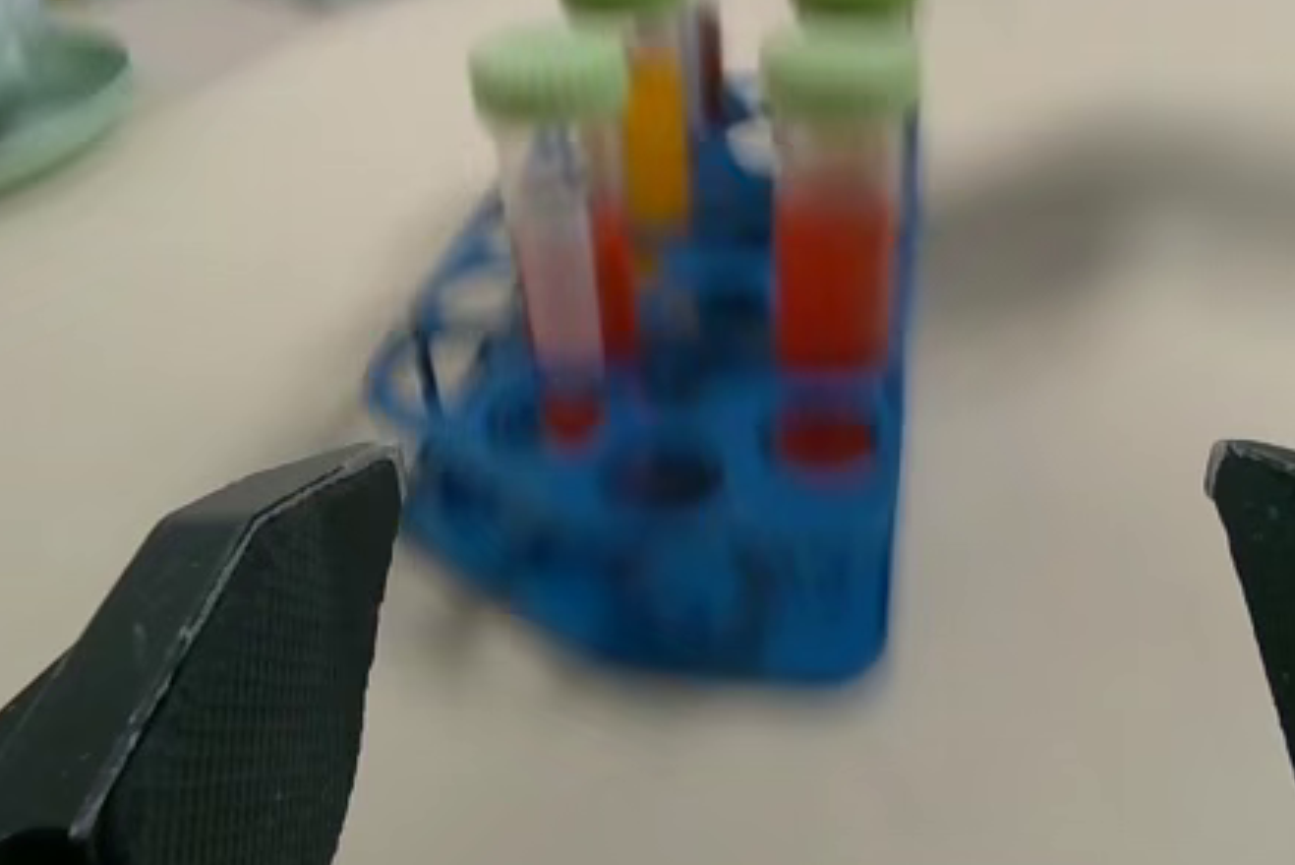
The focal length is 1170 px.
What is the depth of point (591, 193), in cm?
25.9
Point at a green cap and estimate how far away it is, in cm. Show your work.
Location: (532, 75)
Edge pixels: (470, 75), (626, 75)
Apparent size = 626 - 470 = 156 px
Real size ≈ 3.3 cm
Depth = focal length * real size / apparent size = 1170 * 3.3 / 156 = 24.8 cm
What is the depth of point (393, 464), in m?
0.097
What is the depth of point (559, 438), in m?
0.278
